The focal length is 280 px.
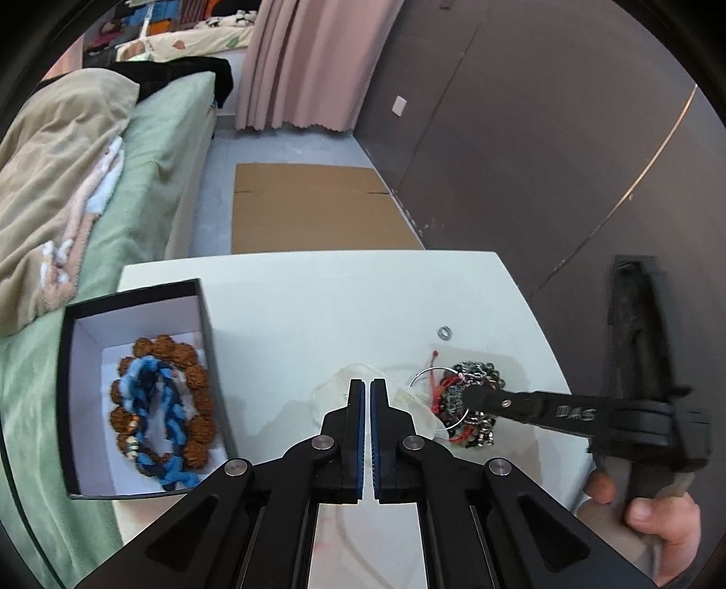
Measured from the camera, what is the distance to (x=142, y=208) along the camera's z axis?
0.258 m

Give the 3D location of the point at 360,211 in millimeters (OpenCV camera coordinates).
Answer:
(-17, -406, 1048)

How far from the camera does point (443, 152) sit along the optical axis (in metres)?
0.851

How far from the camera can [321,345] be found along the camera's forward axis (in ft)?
0.688

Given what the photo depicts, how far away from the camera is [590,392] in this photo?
1.594 ft

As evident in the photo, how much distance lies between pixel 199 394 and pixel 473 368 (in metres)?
0.209

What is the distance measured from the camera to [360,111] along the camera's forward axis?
52.57 inches

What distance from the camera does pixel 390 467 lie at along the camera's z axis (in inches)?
2.86

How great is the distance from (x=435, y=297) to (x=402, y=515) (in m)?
0.201

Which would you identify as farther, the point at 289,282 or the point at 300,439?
the point at 289,282

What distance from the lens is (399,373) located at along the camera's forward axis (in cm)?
21.7

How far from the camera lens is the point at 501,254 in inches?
28.13

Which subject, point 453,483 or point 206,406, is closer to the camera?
point 453,483

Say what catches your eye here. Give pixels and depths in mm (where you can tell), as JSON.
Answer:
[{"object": "brown knobbly bead bracelet", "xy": [200, 385]}, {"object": "white tabletop", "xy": [318, 308], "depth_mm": 227}, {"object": "blue braided cord bracelet", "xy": [159, 408]}]

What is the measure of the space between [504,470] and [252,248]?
871mm

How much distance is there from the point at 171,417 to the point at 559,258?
0.742 m

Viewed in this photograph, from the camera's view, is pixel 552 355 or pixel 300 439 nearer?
pixel 300 439

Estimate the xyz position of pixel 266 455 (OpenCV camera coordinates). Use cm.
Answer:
(-6.3, 9.0, 15.5)
